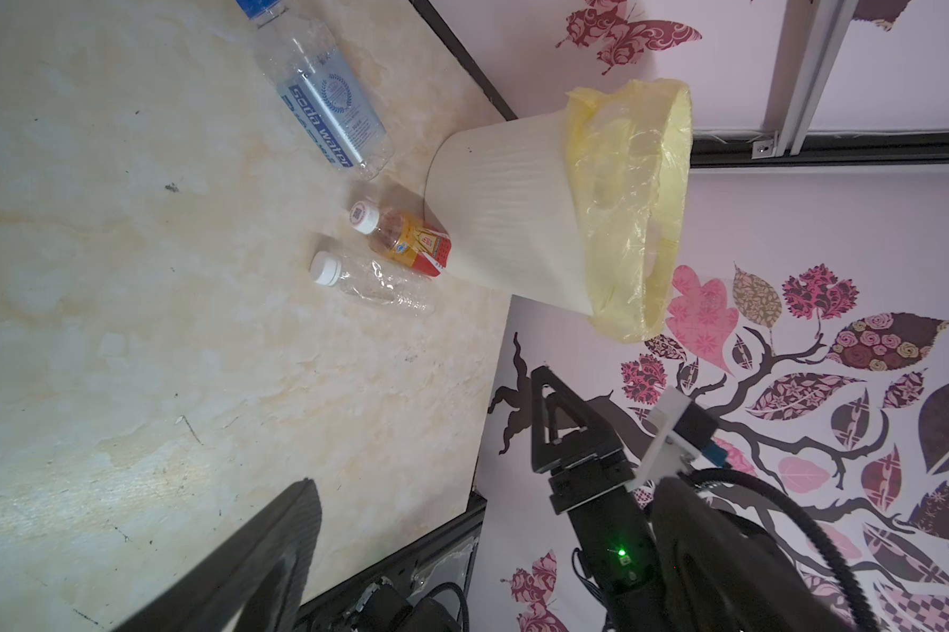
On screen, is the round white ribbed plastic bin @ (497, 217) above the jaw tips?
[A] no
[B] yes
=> B
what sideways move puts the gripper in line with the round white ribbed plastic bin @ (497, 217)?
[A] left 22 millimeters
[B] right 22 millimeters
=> B
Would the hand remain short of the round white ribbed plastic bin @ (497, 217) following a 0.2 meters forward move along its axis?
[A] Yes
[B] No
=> A
